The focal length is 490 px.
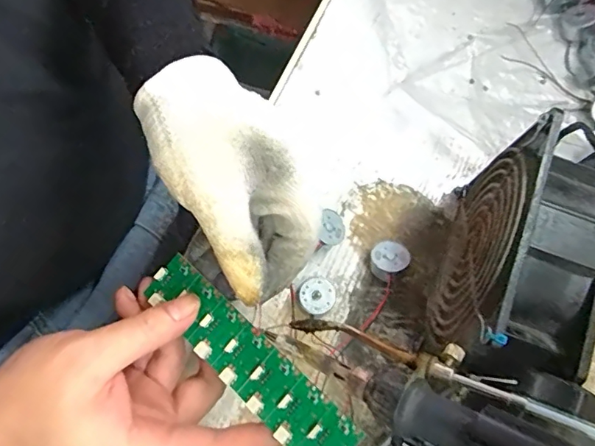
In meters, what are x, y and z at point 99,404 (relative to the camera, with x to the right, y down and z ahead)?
(-0.093, 0.085, 0.228)

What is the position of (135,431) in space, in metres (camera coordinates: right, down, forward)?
(-0.076, 0.098, 0.229)

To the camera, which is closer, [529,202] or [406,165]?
[529,202]

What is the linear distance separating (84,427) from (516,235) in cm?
21.3

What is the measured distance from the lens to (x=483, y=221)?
268mm

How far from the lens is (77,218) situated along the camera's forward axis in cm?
38.2

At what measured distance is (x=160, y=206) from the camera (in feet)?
1.437

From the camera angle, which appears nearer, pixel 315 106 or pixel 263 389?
pixel 263 389

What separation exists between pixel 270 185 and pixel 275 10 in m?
0.462

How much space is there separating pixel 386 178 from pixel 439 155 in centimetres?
4.3

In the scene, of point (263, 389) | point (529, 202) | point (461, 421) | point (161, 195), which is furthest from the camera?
point (161, 195)

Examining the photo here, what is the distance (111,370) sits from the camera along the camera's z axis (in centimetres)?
23.4

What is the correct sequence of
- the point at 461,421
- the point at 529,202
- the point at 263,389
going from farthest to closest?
the point at 263,389 > the point at 529,202 > the point at 461,421

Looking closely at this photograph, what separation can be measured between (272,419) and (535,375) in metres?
0.122

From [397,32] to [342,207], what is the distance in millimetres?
143

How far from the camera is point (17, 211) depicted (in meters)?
0.330

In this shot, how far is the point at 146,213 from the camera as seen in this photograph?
1.420 ft

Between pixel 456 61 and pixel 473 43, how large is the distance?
0.020m

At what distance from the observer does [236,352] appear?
25.6 centimetres

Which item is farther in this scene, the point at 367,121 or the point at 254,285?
the point at 367,121

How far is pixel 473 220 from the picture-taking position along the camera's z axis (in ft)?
0.936

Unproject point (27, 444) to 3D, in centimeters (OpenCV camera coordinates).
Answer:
(-12.5, 10.2, 22.4)

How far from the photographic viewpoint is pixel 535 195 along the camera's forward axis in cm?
21.9
